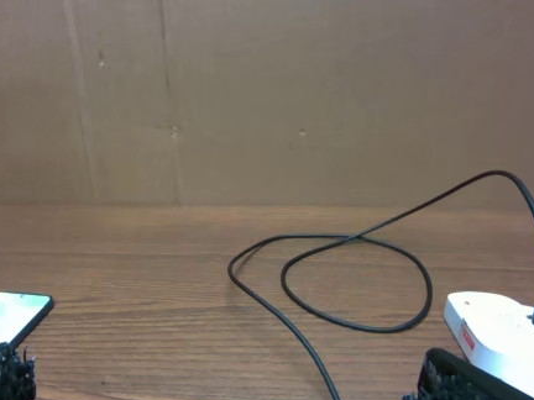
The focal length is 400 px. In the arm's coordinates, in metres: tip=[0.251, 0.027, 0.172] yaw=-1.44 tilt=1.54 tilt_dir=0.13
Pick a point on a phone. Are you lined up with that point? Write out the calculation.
Phone: at (3, 320)
Spot straight below the gripper: below the picture
Offset right in the picture: about -0.230 m
Offset up in the picture: about 0.239 m
Picture right, in the arm's axes = (cos(yaw), sin(yaw)) = (cos(-1.44), sin(-1.44)) = (0.130, -0.991)
Picture up, in the arm's axes = (-sin(yaw), cos(yaw)) = (0.991, 0.130)
Move = offset right * picture right + offset up * picture up = -0.230 * (0.130, -0.991) + 0.239 * (0.991, 0.130) = (0.207, 0.259) m
Goal = tip + move = (0.251, 0.027) + (0.207, 0.259) = (0.458, 0.286) m
Distance to move = sqrt(0.207^2 + 0.259^2) = 0.332 m
Lined up (within 0.02 m)? 0.332 >= 0.02, so no
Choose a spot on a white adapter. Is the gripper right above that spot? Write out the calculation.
White adapter: at (530, 356)
Spot straight below the gripper: below the picture
Offset right in the picture: about 0.199 m
Offset up in the picture: about 0.131 m
Picture right, in the arm's axes = (cos(yaw), sin(yaw)) = (cos(-1.44), sin(-1.44)) = (0.130, -0.991)
Picture up, in the arm's axes = (-sin(yaw), cos(yaw)) = (0.991, 0.130)
Move = offset right * picture right + offset up * picture up = 0.199 * (0.130, -0.991) + 0.131 * (0.991, 0.130) = (0.156, -0.180) m
Goal = tip + move = (0.251, 0.027) + (0.156, -0.180) = (0.407, -0.153) m
Distance to move = sqrt(0.156^2 + (-0.180)^2) = 0.238 m
Lined up (within 0.02 m)? 0.238 >= 0.02, so no
